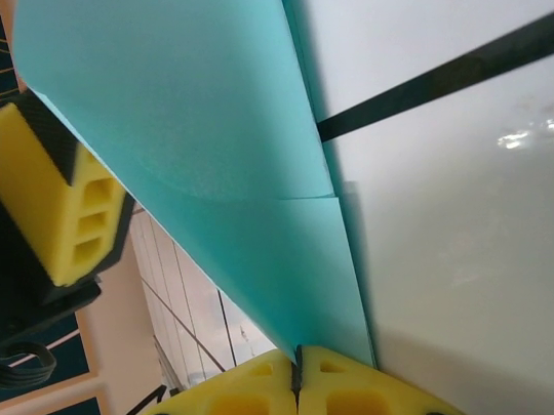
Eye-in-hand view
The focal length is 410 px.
How far back from the lens is the spot at <140, 149>? (Unit: centimeters) Leave out the unit.
Answer: 7.6
How far back from the lens is the spot at <274, 307>? (Unit: centimeters) Leave out the unit.
Answer: 8.5
How far back from the lens is the spot at <149, 7>? (Unit: centimeters) Leave out the unit.
Answer: 7.3
How far back from the lens is the spot at <523, 256>? (Unit: centimeters) Leave out the unit.
Answer: 4.7
